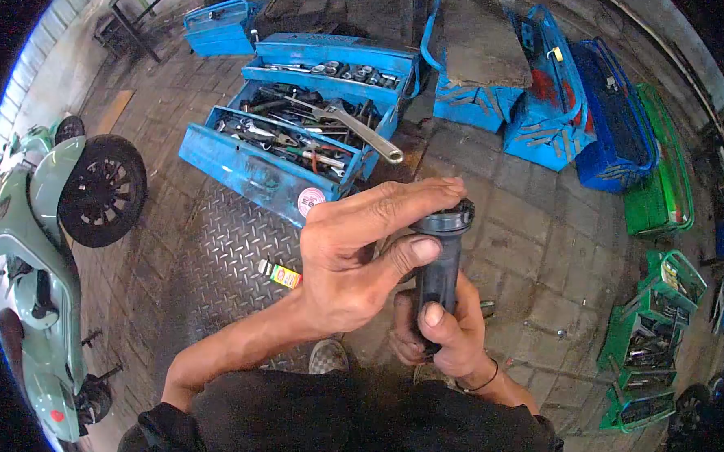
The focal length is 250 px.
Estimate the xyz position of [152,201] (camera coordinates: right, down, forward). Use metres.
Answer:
(-0.848, -0.094, 0.752)

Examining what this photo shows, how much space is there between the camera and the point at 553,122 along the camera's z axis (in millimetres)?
423

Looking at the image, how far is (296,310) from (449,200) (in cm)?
14.4

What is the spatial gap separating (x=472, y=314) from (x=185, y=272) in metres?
0.813

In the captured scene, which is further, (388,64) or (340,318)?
(388,64)

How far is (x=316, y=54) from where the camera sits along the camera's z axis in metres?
0.622

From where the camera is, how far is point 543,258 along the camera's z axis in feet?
1.814

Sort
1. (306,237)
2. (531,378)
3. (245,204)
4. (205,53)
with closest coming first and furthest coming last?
1. (306,237)
2. (531,378)
3. (245,204)
4. (205,53)

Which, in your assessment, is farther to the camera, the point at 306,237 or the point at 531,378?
the point at 531,378

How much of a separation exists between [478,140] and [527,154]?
0.154 metres

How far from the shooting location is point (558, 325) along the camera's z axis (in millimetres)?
494

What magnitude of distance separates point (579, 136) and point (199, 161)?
974 millimetres

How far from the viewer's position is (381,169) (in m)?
0.664

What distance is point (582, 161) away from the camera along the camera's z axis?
21.05 inches

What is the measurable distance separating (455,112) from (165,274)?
105.7cm

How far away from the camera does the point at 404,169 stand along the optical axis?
654 mm

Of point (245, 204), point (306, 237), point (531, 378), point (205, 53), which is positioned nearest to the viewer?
point (306, 237)

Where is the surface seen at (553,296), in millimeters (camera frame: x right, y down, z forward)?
(526, 196, 525)

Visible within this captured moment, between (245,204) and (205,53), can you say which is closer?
(245,204)

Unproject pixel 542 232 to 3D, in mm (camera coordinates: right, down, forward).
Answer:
(499, 19, 569)

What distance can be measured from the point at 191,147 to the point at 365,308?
2.258 ft

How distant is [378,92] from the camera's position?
0.572 m

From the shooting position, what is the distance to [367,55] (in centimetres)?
58.2
